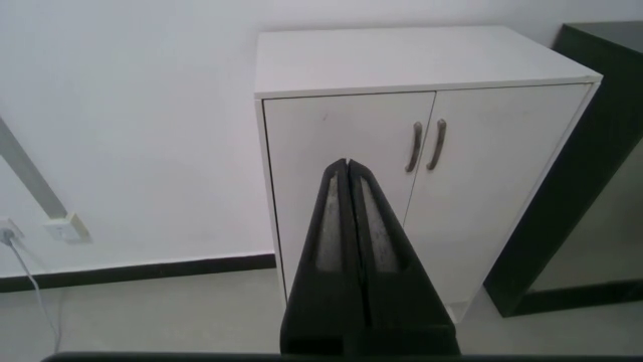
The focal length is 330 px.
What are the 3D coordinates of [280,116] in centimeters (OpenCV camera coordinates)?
(-6.0, -10.5, 49.9)

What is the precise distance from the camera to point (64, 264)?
1.121m

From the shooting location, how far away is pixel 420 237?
2.524ft

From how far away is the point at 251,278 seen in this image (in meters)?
1.220

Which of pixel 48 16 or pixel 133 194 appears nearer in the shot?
pixel 48 16

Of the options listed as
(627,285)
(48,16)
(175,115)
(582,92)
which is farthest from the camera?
(627,285)

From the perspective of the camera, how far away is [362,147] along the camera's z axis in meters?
0.566

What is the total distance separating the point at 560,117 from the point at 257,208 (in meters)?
0.818

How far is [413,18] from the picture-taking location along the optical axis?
747 millimetres

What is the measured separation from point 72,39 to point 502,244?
1082mm

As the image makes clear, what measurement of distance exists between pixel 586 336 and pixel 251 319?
1131 millimetres

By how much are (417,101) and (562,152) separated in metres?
0.536

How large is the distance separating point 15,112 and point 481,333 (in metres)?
1.463

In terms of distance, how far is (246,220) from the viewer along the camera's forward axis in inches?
43.04

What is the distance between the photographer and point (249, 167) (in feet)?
3.116

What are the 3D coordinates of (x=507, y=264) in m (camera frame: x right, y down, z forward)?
(0.609, 0.259, 1.065)

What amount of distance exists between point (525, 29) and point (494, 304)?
891mm

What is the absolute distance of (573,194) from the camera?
2.610ft

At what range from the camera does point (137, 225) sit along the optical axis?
1042 mm

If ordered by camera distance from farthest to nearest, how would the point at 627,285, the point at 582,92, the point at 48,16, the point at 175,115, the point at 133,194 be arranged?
1. the point at 627,285
2. the point at 133,194
3. the point at 175,115
4. the point at 48,16
5. the point at 582,92

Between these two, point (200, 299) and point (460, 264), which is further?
point (200, 299)

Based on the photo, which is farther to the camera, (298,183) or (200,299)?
(200,299)

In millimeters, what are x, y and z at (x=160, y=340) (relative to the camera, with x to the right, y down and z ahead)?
(-520, 502, 1059)
